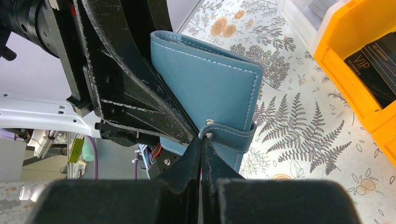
Question: Depth estimate for the teal card holder at (209,78), please. I need it in millimetres. Just the number.
Answer: 126

Question: Depth estimate for the point at (85,101), please. I need it in millimetres. Just the number.
Answer: 167

Question: Depth estimate for the point at (336,97), please. I need it in millimetres. Just the number.
Answer: 279

Question: Depth estimate for the point at (167,85), please. I need it in millimetres. Just the number.
Answer: 149

